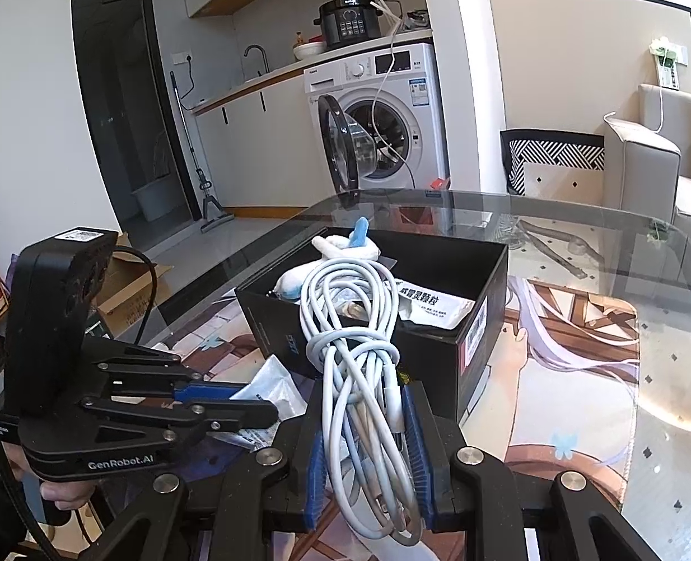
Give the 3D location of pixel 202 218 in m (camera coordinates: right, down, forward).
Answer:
(-1.078, -0.484, 2.422)

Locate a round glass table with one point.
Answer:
(687,368)

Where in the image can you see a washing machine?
(379, 109)

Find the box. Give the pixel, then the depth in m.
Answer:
(441,346), 0.163 m

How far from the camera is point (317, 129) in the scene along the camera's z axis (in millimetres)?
1498

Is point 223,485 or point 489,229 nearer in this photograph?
point 223,485

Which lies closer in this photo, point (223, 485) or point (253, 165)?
point (223, 485)

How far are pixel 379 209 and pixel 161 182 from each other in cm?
234.8

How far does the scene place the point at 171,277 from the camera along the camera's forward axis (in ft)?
5.646

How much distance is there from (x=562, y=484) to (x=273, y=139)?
202.3 cm

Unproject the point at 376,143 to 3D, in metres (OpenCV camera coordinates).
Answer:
(0.123, -0.580, 1.364)

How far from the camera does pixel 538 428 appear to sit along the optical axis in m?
0.176

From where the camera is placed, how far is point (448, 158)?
1254 millimetres

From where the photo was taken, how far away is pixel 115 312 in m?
1.056

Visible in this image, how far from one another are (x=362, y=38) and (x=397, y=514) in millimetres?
1640

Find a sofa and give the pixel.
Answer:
[687, 160]

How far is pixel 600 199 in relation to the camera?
133.8cm

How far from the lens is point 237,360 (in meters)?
0.301

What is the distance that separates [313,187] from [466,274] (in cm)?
170.6

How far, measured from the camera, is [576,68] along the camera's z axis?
1.093m
